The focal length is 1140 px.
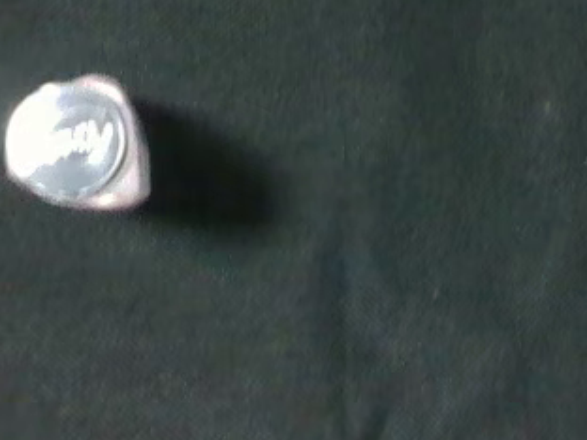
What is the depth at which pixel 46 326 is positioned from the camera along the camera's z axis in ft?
1.337

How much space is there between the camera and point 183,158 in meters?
0.411

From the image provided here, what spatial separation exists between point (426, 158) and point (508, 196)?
0.034 metres

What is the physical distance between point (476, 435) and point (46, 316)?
0.518 feet

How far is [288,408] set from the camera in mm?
414

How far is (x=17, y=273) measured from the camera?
406mm

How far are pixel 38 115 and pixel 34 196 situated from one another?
87mm

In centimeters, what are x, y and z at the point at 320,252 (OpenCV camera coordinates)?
(1.0, 1.2, 41.5)

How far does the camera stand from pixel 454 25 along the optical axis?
1.376ft

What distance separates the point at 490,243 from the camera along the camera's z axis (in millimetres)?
421

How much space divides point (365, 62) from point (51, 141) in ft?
0.444

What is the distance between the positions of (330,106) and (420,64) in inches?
1.47

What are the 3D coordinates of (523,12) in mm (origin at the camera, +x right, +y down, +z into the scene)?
(86, -78, 422)

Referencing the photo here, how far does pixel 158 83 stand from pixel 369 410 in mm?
139

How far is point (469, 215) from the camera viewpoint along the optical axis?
42.0cm

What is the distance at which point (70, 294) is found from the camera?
16.06 inches

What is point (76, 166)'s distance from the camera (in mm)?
326

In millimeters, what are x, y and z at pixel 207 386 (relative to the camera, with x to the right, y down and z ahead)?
(-29, 58, 412)
